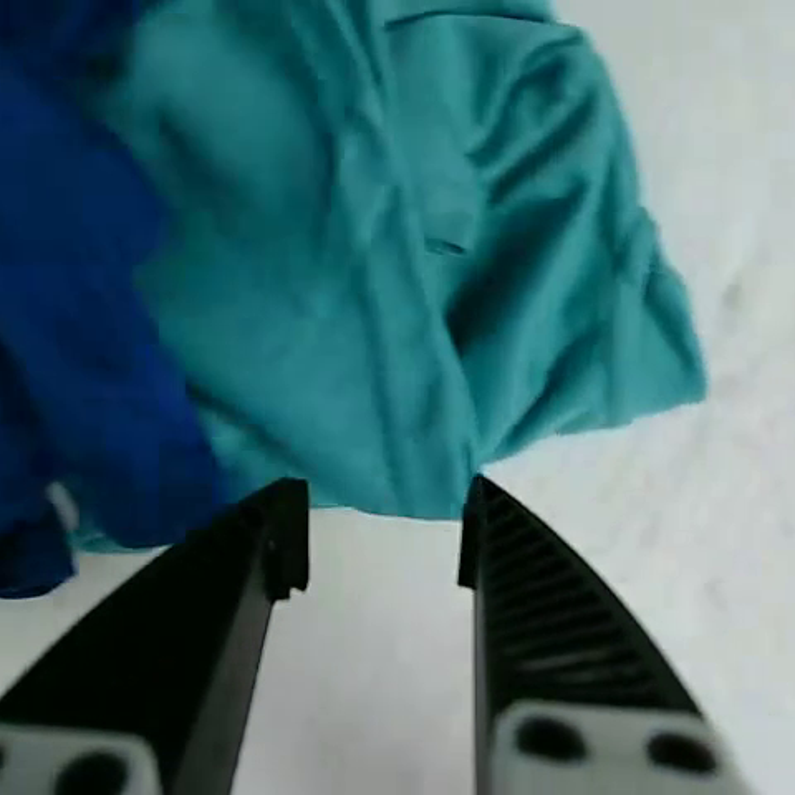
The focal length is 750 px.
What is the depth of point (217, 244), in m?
0.211
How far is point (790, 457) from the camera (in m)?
0.215
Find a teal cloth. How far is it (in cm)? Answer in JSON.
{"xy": [413, 280], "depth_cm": 20.0}
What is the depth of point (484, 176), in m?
0.206
